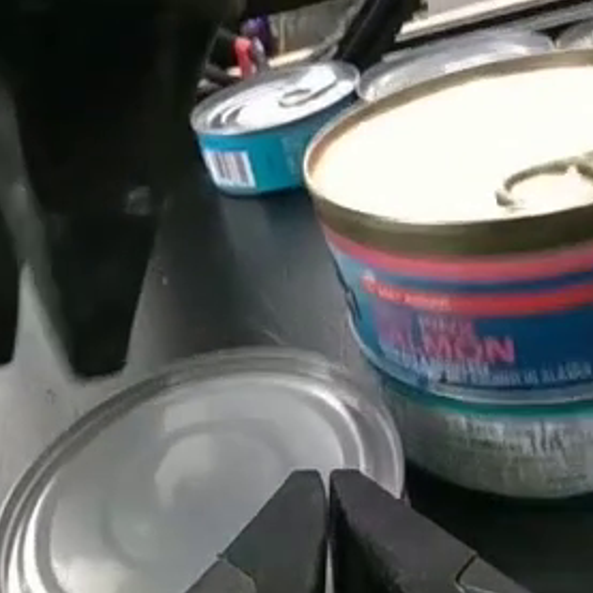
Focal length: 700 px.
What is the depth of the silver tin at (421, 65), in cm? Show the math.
True span: about 8.4 cm
Edge pixels: (357, 84), (535, 34)
Span in the image = sqrt((535 - 357)^2 + (84 - 34)^2) = 185 px
Depth = focal length * true span / span in the image = 700 * 8.4 / 185 = 31.8 cm
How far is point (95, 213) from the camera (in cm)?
12.9
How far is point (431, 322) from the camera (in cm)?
13.2
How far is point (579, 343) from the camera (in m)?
0.124
